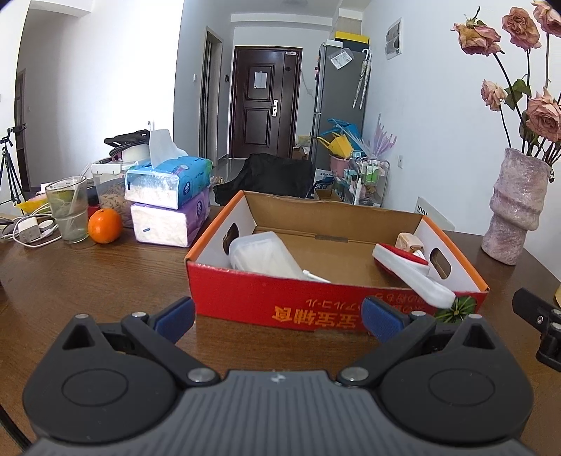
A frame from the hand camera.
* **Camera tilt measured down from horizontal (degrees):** 26
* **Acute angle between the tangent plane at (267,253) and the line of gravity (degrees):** 65
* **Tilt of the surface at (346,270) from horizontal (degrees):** 1
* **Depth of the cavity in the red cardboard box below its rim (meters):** 0.068
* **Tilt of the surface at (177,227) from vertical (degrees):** 1
